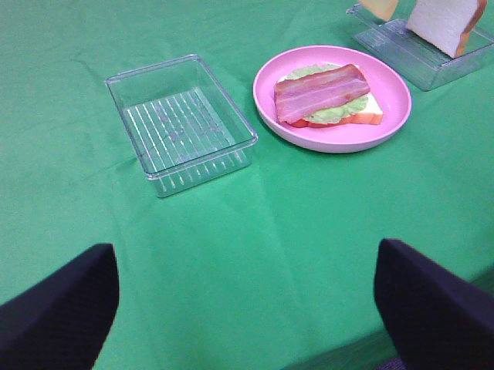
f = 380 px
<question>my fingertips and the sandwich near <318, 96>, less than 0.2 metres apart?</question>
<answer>no</answer>
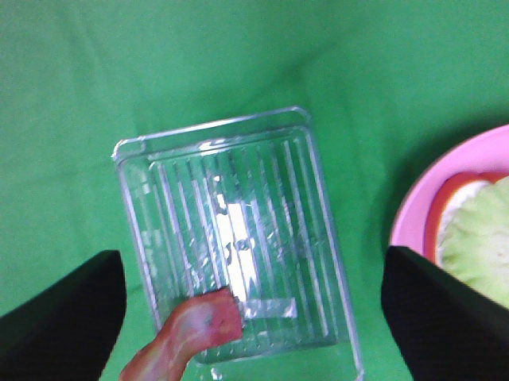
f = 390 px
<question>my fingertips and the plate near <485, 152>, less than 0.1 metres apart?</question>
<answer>no</answer>
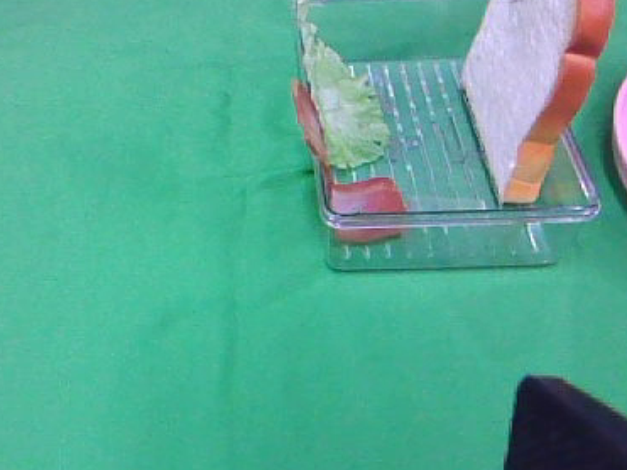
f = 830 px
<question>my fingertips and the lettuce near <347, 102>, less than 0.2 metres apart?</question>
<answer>no</answer>
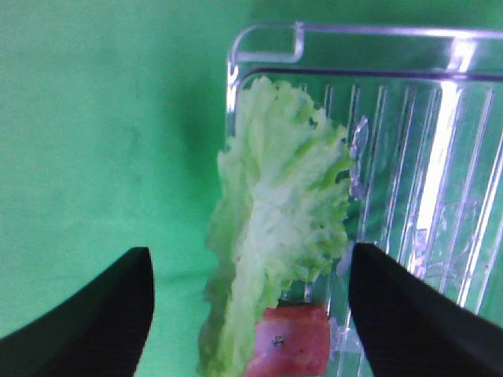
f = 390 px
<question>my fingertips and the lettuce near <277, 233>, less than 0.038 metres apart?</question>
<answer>no</answer>
